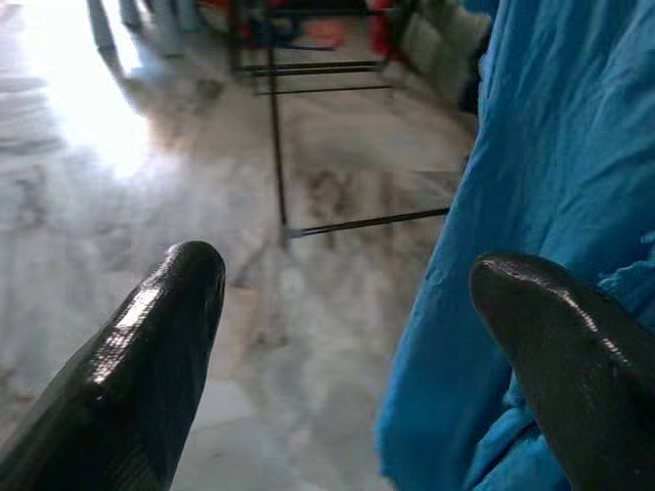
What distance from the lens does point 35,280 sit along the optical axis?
874 mm

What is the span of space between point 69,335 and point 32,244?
0.843ft

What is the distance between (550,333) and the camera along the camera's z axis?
0.07 m

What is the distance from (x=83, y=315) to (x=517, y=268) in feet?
3.09

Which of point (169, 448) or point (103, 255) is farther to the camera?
point (103, 255)

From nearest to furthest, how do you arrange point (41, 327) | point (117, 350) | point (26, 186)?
point (117, 350)
point (41, 327)
point (26, 186)

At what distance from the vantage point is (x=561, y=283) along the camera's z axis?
2.97 inches

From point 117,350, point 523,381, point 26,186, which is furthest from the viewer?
point 26,186

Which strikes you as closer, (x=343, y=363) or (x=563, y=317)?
(x=563, y=317)

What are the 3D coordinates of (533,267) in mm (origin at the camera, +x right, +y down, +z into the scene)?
(41, 5, 84)

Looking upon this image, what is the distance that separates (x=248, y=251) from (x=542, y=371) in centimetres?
93.3

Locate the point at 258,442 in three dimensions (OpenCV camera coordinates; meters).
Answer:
(-0.129, 0.346, 0.725)

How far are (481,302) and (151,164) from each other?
1.20 metres

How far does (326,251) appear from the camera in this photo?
3.303 ft

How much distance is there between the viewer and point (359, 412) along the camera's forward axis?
0.78m

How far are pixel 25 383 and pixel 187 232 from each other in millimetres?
429

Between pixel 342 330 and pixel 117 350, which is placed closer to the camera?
pixel 117 350

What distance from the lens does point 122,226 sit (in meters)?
0.98

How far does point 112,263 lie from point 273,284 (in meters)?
0.36

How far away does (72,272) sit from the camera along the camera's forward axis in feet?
2.93

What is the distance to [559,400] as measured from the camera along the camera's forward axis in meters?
0.07

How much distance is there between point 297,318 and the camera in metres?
0.88

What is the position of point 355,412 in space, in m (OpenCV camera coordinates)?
(0.044, 0.315, 0.778)
